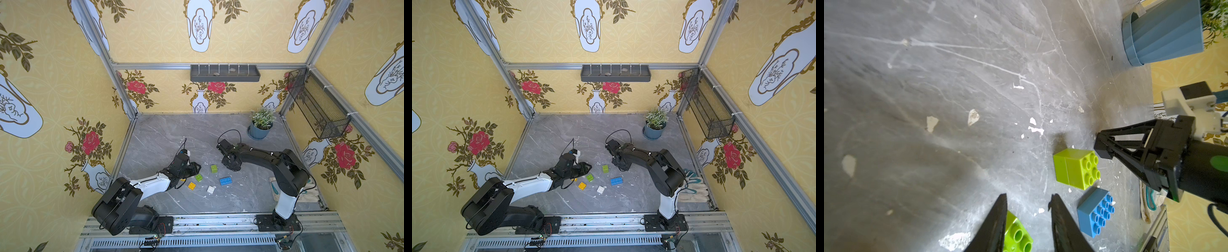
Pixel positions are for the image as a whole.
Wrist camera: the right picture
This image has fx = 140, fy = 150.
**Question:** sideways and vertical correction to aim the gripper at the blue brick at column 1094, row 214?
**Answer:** Right: 0.092 m, then down: 0.102 m

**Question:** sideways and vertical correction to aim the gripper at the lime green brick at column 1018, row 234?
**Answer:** Left: 0.007 m, then down: 0.042 m

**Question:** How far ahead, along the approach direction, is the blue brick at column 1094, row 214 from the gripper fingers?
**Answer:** 0.054 m

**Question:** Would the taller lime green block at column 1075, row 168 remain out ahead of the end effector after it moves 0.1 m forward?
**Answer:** No

